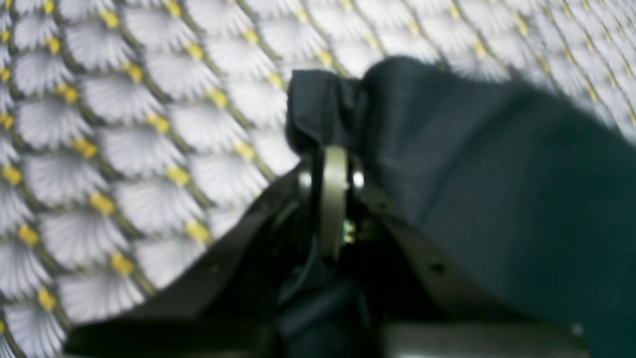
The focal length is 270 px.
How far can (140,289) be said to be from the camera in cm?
10.6

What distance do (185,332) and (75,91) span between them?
13.3 cm

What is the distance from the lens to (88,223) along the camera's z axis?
4.27 inches

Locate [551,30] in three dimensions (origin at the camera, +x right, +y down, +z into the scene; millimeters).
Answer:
(141, -94, 164)

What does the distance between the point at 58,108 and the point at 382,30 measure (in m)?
0.16

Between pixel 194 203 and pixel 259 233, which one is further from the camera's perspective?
pixel 194 203

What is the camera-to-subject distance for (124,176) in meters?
0.11

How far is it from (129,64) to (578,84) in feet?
0.81

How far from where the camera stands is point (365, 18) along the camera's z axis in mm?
145

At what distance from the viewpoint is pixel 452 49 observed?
15.2 centimetres

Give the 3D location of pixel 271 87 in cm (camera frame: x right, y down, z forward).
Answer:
(-2.5, -4.6, 13.1)

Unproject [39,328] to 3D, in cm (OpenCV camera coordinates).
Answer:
(-10.7, 5.5, 9.9)

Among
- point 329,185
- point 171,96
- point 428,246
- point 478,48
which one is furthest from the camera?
point 478,48

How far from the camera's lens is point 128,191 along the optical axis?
0.11m

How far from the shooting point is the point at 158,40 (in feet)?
0.42

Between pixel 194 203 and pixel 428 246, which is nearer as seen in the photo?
pixel 428 246

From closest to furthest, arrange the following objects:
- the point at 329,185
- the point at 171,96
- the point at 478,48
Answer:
1. the point at 329,185
2. the point at 171,96
3. the point at 478,48

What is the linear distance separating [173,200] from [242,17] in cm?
9.7

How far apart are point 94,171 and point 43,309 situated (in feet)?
0.18

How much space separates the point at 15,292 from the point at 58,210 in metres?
0.03

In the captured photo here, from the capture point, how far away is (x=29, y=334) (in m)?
0.10

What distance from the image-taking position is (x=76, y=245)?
0.11m

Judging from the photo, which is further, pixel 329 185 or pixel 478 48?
pixel 478 48
